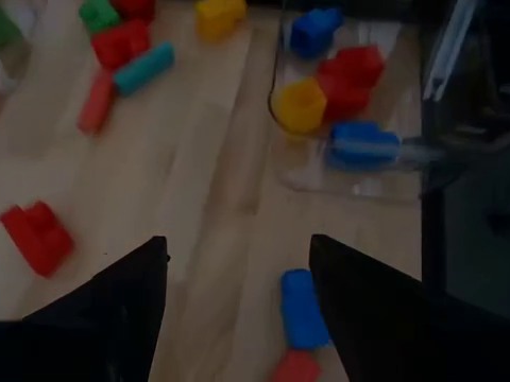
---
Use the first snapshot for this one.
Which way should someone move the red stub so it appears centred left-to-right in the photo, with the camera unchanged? right
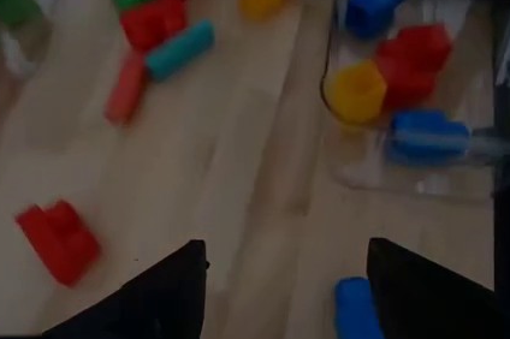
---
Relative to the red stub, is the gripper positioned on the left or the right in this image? right
